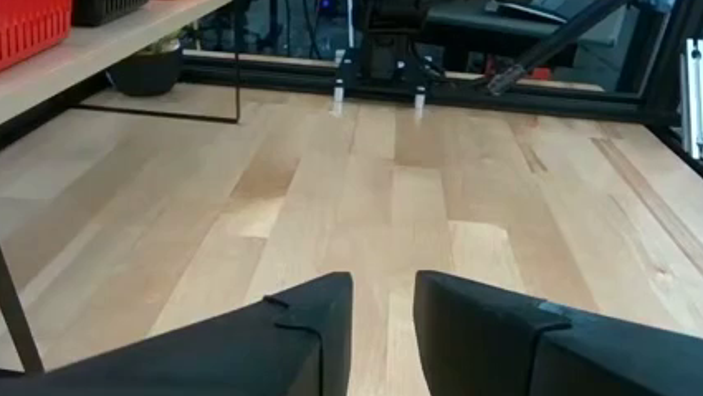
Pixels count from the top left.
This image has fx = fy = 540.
the spot at pixel (x=619, y=196) z-depth	60 cm
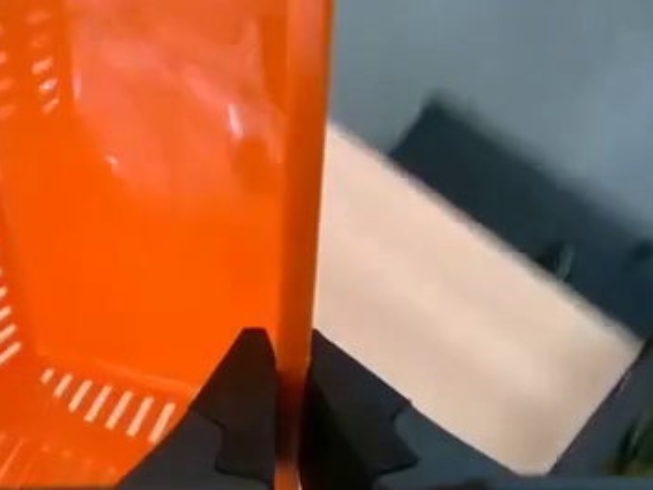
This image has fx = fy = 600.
the spot at pixel (x=444, y=116) z-depth	53 cm
